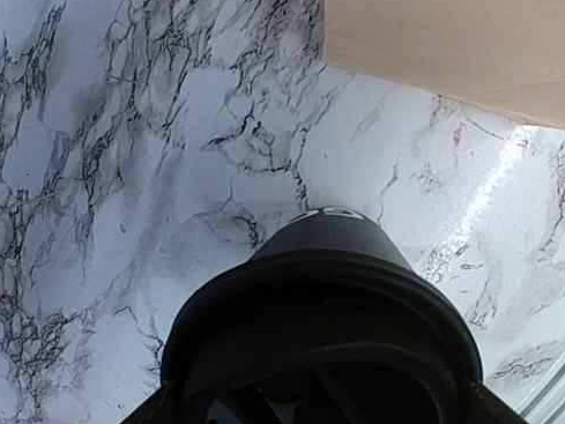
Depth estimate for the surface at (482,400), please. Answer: 7.5 centimeters
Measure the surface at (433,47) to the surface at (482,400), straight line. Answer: 15.8 centimeters
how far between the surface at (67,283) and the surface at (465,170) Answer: 25.3 centimeters
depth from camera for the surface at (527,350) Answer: 19.7 centimeters
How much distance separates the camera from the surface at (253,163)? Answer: 19.6 centimeters
